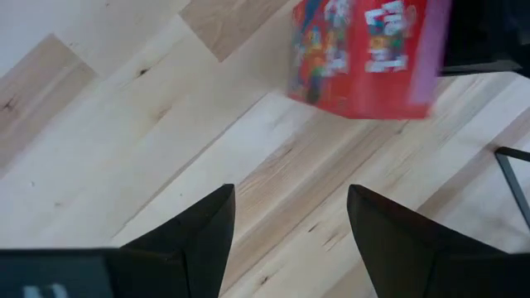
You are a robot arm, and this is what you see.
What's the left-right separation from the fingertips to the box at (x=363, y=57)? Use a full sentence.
The sideways correction needed to align the end effector with the box at (x=363, y=57) is 38 mm to the right.
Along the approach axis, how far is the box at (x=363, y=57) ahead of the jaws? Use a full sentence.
The forward distance from the fingertips along the gripper's pointing direction to the box at (x=363, y=57) is 45 mm.
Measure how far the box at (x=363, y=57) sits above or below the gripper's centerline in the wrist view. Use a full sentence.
In the gripper's frame, the box at (x=363, y=57)'s up/down displacement from the approach line is 53 mm up.
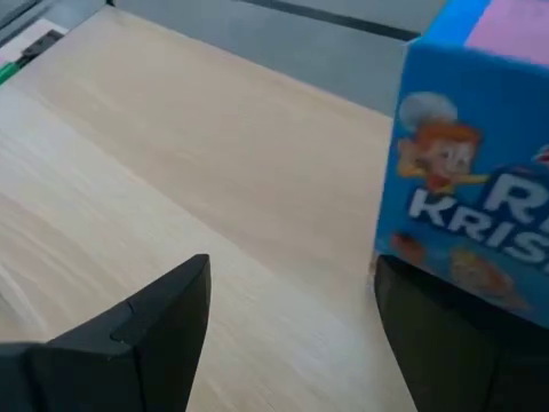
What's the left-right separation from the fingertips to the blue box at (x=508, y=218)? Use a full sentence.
The sideways correction needed to align the end effector with the blue box at (x=508, y=218) is 37 mm to the right.
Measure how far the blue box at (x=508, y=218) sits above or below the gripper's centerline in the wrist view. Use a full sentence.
In the gripper's frame, the blue box at (x=508, y=218)'s up/down displacement from the approach line is 29 mm up.
